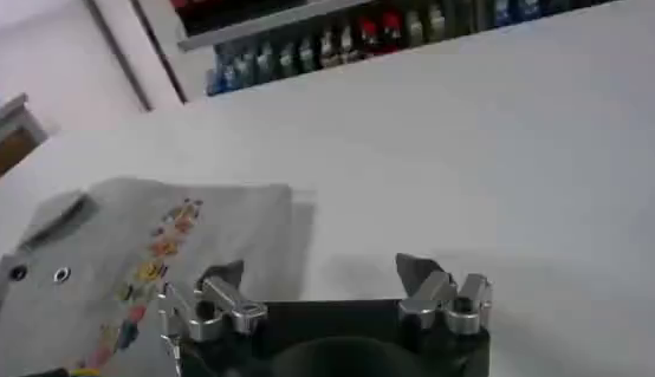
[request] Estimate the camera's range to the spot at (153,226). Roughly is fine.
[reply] Depth: 37 centimeters.
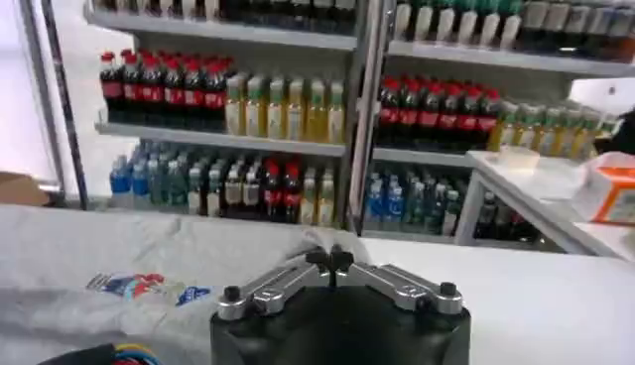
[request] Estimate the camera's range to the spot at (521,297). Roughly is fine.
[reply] Depth: 38 centimeters.
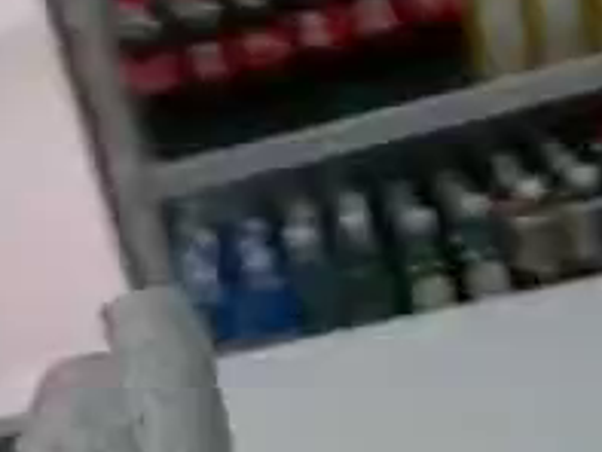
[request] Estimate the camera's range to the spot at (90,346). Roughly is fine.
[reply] Depth: 208 centimeters.
